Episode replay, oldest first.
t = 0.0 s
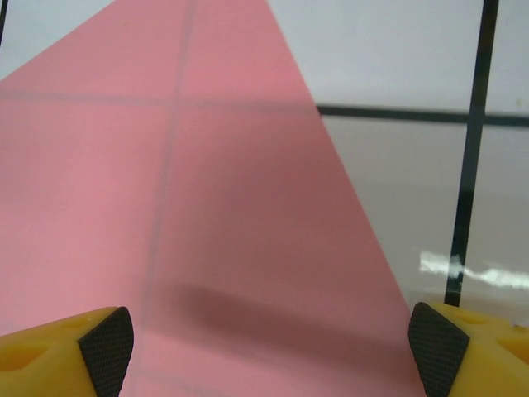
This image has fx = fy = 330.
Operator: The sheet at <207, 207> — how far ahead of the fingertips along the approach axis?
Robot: 3.5 cm
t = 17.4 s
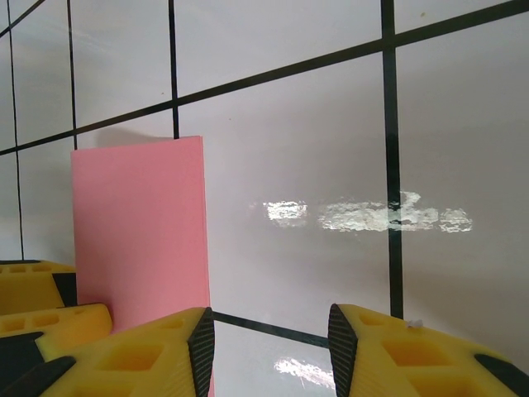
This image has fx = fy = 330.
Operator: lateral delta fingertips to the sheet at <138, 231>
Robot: left: 6.7 cm
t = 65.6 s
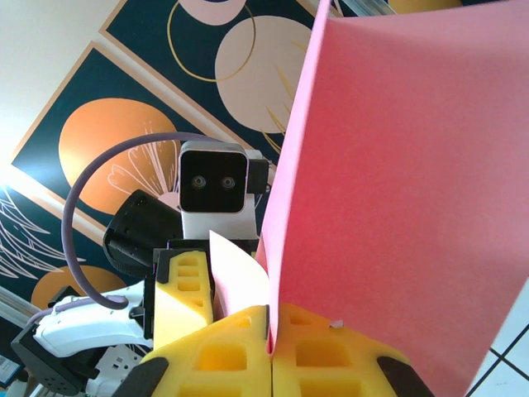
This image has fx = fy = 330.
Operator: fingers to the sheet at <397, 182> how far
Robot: 8.0 cm
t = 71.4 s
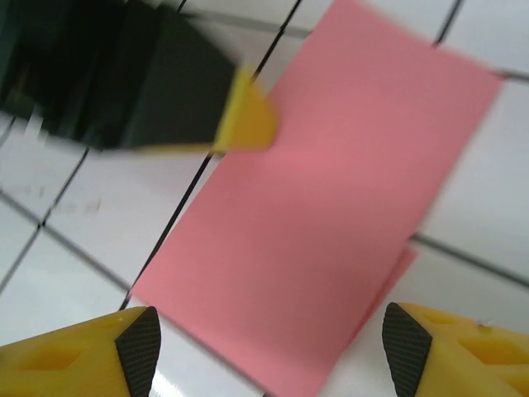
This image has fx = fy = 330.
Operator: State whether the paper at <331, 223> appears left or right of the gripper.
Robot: right
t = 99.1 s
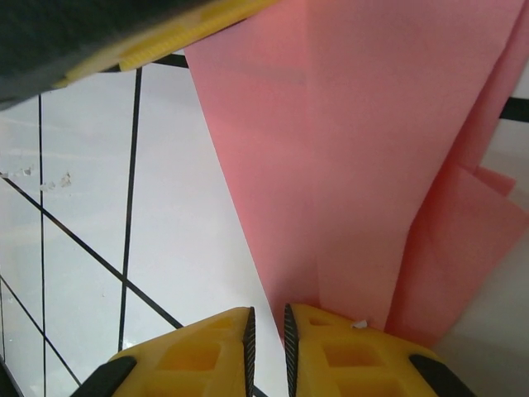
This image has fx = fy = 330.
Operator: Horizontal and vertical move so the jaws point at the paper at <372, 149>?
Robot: right: 2.3 cm, up: 5.0 cm
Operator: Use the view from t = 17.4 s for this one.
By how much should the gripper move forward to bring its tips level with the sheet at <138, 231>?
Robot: 7.5 cm
